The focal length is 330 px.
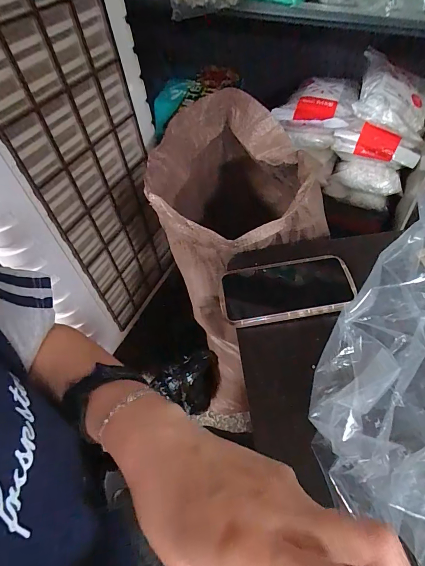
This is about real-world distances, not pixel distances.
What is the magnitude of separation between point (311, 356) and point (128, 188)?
53.0cm

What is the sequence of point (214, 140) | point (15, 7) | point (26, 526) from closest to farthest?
1. point (26, 526)
2. point (15, 7)
3. point (214, 140)

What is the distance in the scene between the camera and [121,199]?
27.87 inches

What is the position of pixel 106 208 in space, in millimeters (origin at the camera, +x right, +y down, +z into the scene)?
(-201, -145, 680)

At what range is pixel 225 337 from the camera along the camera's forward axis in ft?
2.402

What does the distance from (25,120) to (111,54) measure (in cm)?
20.5

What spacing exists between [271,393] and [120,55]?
0.610 meters

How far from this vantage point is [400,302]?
1.129 ft

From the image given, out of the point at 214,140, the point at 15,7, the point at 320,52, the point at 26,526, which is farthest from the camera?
the point at 320,52

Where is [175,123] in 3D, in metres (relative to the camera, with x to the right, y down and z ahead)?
(-0.063, -0.293, 0.633)

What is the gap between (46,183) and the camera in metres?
0.552

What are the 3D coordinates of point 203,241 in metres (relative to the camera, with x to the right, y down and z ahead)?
(-0.010, -0.059, 0.478)

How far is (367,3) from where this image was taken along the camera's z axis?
22.58 inches

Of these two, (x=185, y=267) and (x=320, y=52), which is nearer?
(x=185, y=267)

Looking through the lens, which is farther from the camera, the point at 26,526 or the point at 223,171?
the point at 223,171

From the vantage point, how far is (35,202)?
21.08 inches

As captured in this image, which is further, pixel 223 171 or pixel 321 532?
pixel 223 171

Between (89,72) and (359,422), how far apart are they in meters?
0.614

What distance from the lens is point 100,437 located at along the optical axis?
0.711 feet

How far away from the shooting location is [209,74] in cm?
92.2

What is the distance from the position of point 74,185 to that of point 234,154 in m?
0.372

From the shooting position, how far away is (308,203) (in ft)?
1.545

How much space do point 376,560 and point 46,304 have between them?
31.4cm
